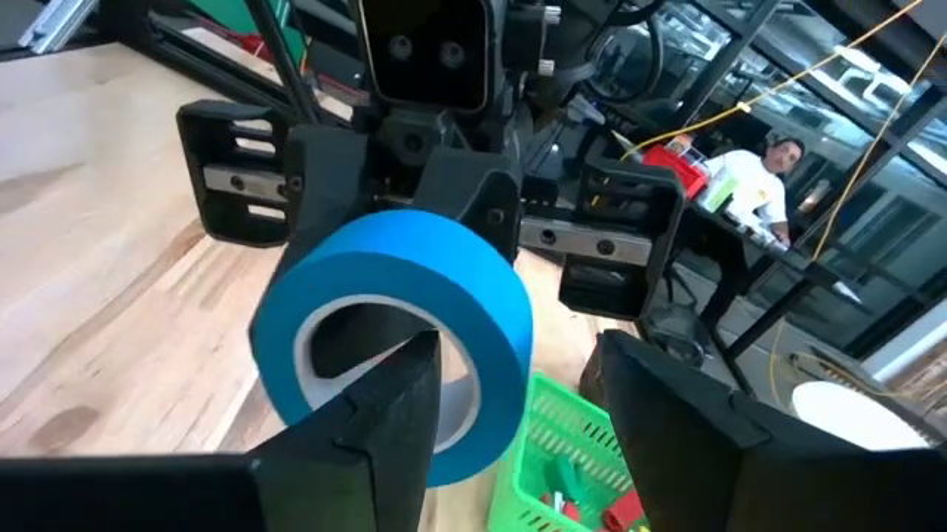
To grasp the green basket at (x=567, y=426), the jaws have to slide right.
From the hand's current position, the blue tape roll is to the left.
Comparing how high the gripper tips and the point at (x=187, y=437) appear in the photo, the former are higher.
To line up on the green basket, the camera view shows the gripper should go down.
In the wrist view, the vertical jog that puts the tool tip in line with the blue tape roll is 0.026 meters up.
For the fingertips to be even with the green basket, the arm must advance 0.205 meters.
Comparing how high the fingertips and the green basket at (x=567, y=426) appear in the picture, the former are higher.
